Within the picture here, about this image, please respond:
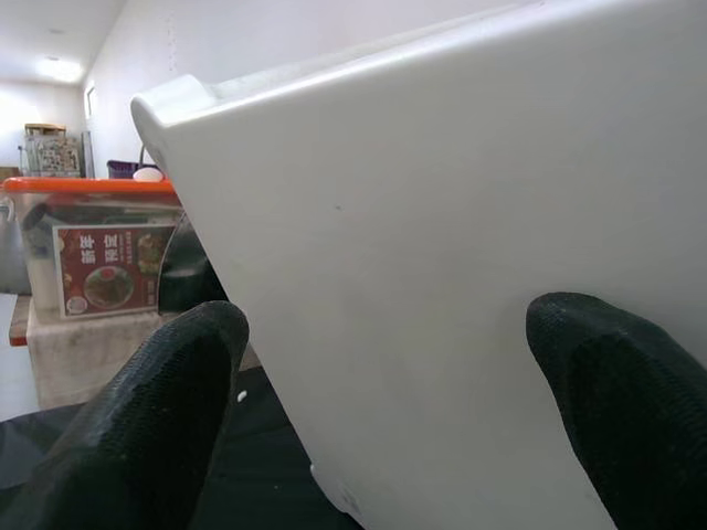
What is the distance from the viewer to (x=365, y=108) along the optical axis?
11.5cm

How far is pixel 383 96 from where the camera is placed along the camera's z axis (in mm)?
107

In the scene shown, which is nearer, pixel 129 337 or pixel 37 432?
pixel 37 432

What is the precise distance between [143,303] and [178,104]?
784mm

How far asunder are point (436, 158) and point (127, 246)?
2.947 ft

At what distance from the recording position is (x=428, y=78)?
0.098 m

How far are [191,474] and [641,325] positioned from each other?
0.076 meters

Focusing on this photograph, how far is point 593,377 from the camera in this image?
2.96 inches

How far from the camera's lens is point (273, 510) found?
0.422m

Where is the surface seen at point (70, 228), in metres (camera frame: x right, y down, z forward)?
(-0.532, -0.068, 0.833)

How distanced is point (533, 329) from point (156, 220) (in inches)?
36.32

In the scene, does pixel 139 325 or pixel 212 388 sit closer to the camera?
pixel 212 388

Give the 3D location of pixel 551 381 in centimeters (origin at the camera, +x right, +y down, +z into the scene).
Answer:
(3.8, 2.3, 8.7)

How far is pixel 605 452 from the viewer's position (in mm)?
73

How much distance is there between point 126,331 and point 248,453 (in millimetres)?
502

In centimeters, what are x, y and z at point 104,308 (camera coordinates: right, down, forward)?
(-49.0, 8.6, 87.3)

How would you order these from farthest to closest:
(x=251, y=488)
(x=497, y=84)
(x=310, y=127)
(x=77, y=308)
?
(x=77, y=308) > (x=251, y=488) > (x=310, y=127) > (x=497, y=84)

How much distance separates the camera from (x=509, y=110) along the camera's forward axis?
9.4cm

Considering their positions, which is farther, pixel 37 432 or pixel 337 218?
pixel 37 432

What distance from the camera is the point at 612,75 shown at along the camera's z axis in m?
0.080

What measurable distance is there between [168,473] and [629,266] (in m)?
0.091

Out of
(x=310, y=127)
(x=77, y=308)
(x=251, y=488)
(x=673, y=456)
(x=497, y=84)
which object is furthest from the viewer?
(x=77, y=308)

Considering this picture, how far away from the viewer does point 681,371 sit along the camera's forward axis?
0.065m
